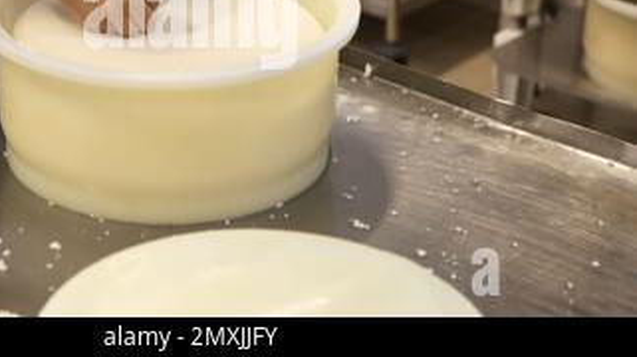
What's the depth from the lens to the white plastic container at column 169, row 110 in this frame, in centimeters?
Approximately 176 centimetres.
